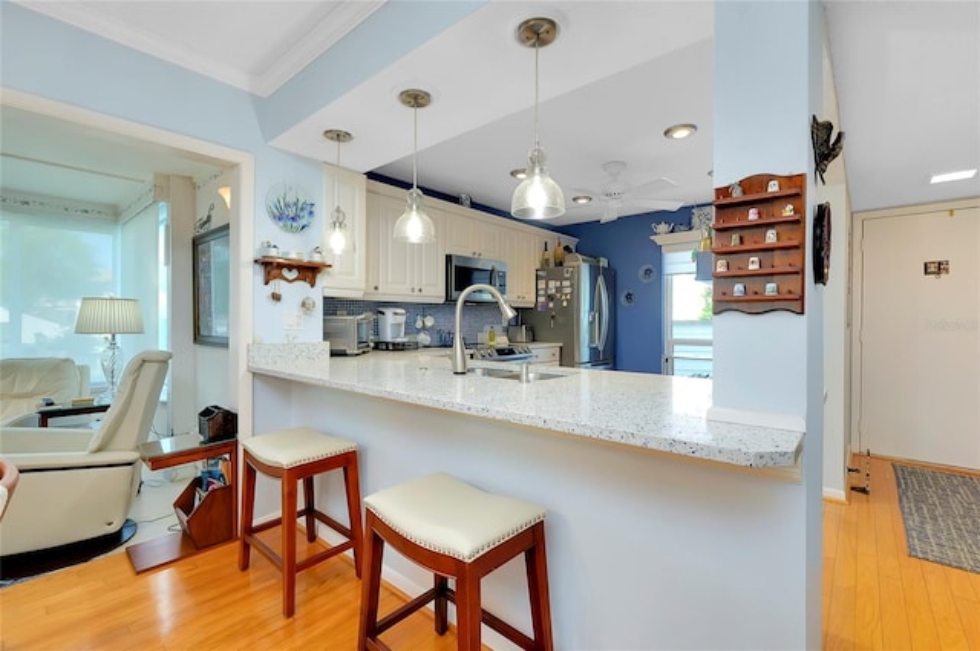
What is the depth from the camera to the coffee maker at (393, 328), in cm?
357.6
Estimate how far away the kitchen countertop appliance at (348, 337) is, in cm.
313.7
